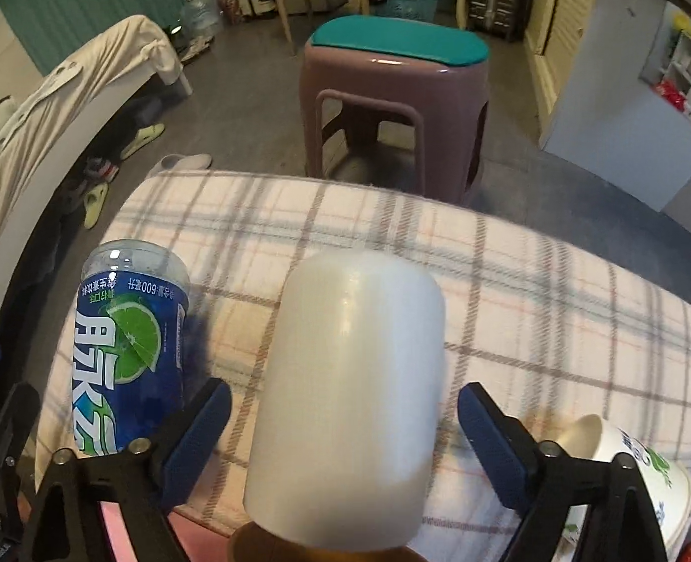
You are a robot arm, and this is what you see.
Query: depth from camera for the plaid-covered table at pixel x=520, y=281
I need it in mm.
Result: around 162 millimeters
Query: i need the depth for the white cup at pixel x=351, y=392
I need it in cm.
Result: around 8.6 centimeters
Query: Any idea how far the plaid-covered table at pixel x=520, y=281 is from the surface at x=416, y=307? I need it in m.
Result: around 0.100 meters
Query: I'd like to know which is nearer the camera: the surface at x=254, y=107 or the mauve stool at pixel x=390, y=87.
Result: the mauve stool at pixel x=390, y=87
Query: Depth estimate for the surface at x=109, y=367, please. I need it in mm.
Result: around 102 millimeters
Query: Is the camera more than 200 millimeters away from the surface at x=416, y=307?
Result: no
